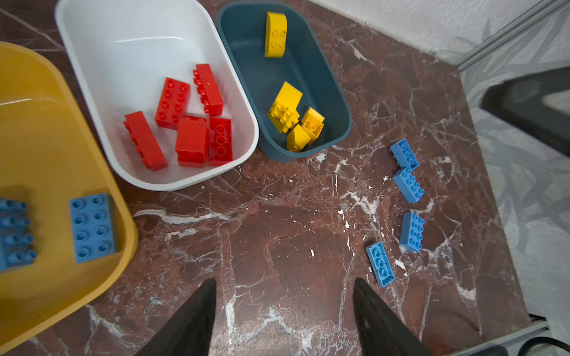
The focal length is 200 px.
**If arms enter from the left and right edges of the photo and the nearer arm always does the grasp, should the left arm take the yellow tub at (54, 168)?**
yes

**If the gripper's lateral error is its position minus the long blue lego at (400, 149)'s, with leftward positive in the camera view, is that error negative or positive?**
positive

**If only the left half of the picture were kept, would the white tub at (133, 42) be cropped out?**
no

